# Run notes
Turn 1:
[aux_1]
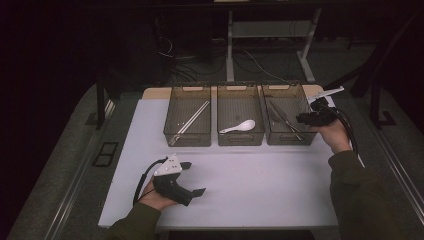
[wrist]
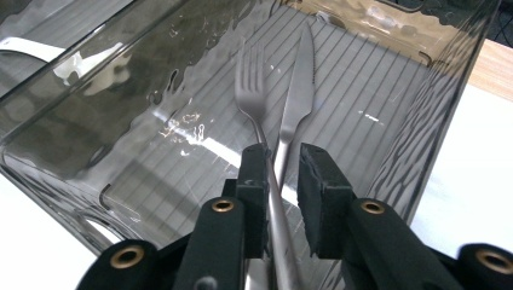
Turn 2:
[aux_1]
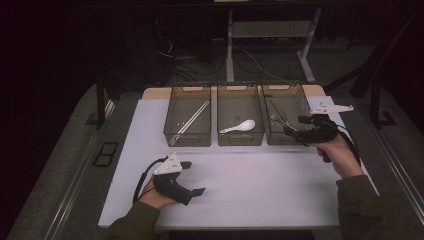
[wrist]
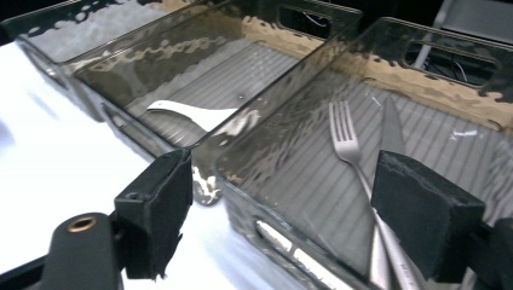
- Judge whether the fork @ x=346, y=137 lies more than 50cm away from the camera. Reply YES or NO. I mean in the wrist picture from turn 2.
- NO.
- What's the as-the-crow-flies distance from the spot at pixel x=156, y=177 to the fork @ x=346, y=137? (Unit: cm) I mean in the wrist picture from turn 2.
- Approximately 21.9cm.
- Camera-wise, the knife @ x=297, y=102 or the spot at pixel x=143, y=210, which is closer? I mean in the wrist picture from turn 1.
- The spot at pixel x=143, y=210.
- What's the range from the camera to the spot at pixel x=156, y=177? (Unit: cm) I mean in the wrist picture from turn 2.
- Approximately 7.3cm.
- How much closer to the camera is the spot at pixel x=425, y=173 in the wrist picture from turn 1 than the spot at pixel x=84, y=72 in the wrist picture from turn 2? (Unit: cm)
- 15.1cm.
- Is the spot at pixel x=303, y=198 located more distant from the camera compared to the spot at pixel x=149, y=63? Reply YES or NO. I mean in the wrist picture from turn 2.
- NO.
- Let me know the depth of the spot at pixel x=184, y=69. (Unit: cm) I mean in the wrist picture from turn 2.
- Approximately 34.2cm.
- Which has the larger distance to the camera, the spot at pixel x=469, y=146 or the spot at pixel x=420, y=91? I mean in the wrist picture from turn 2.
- The spot at pixel x=420, y=91.
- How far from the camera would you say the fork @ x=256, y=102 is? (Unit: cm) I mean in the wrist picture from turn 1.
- Approximately 20.5cm.
